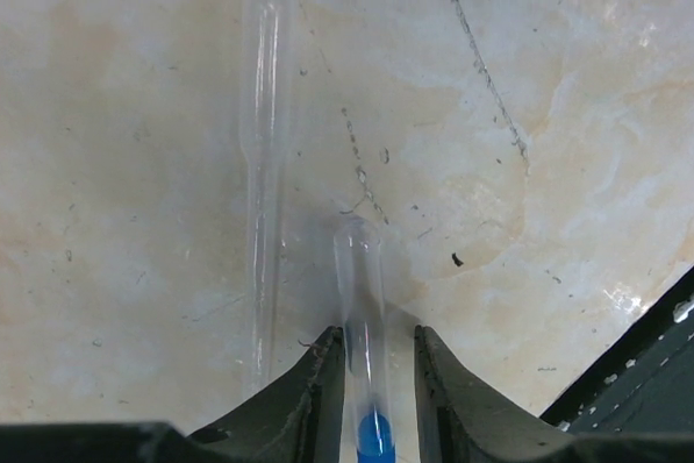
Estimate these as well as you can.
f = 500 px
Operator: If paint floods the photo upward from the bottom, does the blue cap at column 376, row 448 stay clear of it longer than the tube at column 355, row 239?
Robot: No
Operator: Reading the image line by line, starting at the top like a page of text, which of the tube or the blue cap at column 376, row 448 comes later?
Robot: The blue cap
